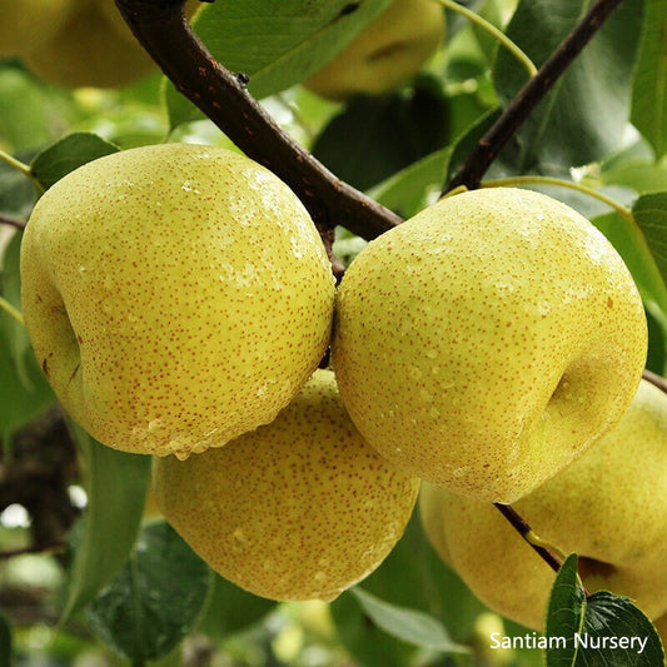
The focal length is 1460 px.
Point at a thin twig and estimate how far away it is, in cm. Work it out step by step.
Location: (527, 533)
Edge pixels: (498, 503), (558, 570)
Size in pixels = √((558 − 498)² + (570 − 503)²) = 90 px
Real size ≈ 2.5 cm
Distance from the camera = focal length × real size / size in pixels = 1460 × 2.5 / 90 = 40.6 cm
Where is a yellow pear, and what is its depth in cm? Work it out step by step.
Location: (174, 297)
Edge pixels: (44, 197), (297, 392)
Size in pixels = √((297 − 44)² + (392 − 197)²) = 319 px
Real size ≈ 8.0 cm
Distance from the camera = focal length × real size / size in pixels = 1460 × 8.0 / 319 = 36.6 cm
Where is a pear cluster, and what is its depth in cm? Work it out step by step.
Location: (252, 334)
Edge pixels: (26, 319), (632, 394)
Size in pixels = √((632 − 26)² + (394 − 319)²) = 611 px
Real size ≈ 15.5 cm
Distance from the camera = focal length × real size / size in pixels = 1460 × 15.5 / 611 = 37.0 cm
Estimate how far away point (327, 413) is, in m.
0.424
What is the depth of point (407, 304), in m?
0.367
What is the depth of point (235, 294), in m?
0.358
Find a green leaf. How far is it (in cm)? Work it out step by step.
Location: (106, 517)
Edge pixels: (64, 622), (119, 452)
Size in pixels = √((119 − 64)² + (622 − 452)²) = 179 px
Real size ≈ 5.8 cm
Distance from the camera = focal length × real size / size in pixels = 1460 × 5.8 / 179 = 47.3 cm
